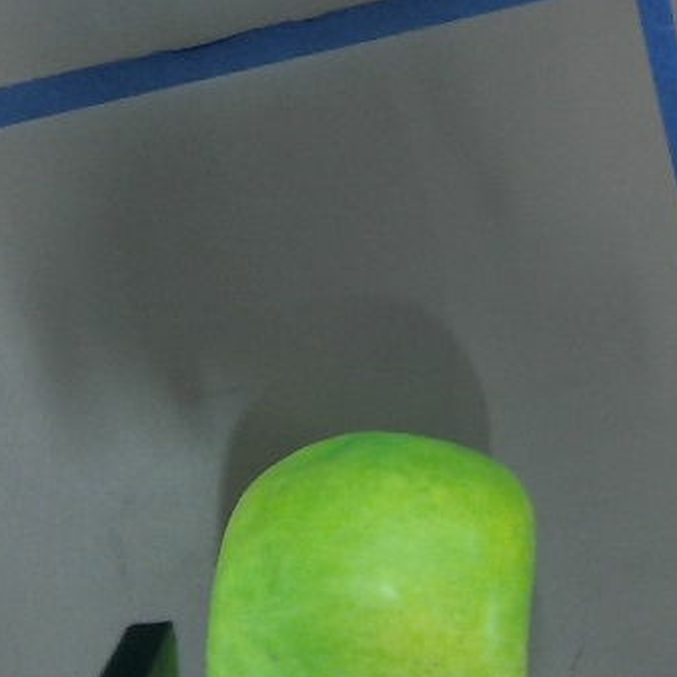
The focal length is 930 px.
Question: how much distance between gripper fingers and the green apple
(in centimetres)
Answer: 2.2

